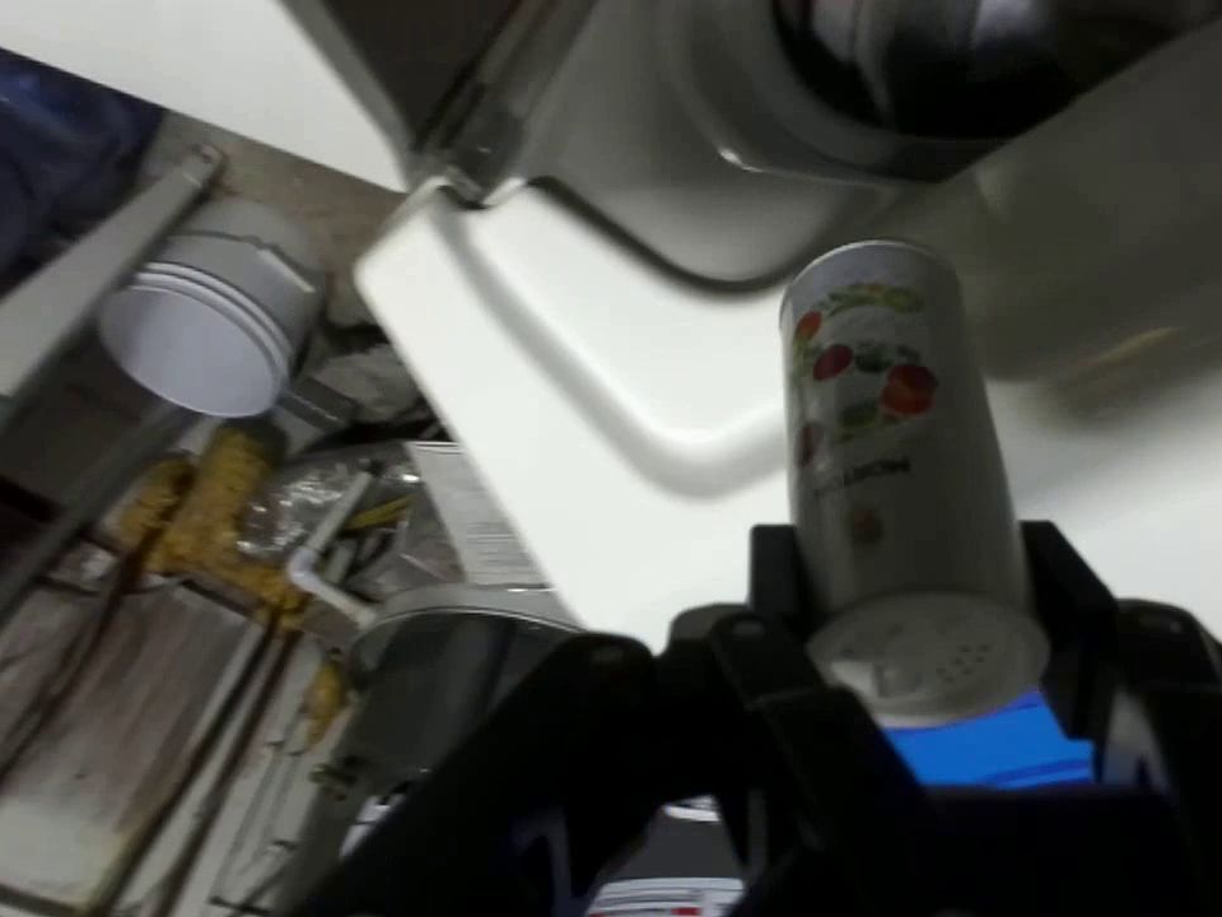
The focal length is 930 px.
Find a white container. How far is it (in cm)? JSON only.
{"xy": [890, 426], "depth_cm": 15.4}
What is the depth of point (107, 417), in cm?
180.2
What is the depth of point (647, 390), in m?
0.37
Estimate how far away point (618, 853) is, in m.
0.12
